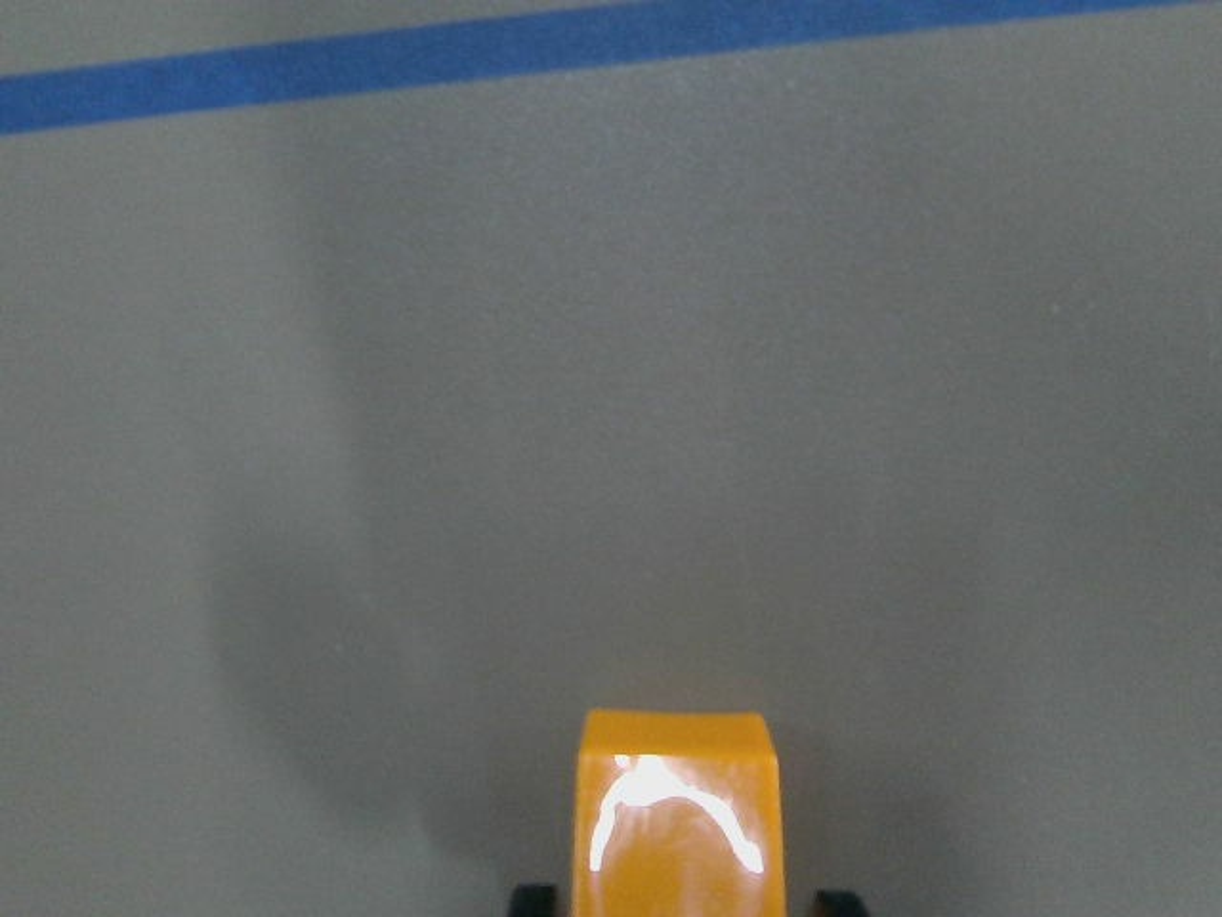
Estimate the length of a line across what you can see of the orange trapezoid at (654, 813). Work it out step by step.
Real size: about 3.2 cm
Edge pixels: (573, 813), (781, 813)
Size in the image = 781 - 573 = 208 px
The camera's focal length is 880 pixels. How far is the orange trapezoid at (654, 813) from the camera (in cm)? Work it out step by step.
Distance = focal length * real size / size in the image = 880 * 3.2 / 208 = 13.5 cm
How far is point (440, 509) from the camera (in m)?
0.15
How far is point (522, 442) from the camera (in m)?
0.15
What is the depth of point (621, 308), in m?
0.15
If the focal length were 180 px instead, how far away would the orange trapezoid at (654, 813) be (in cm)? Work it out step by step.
Distance = focal length * real size / size in the image = 180 * 3.2 / 208 = 2.8 cm
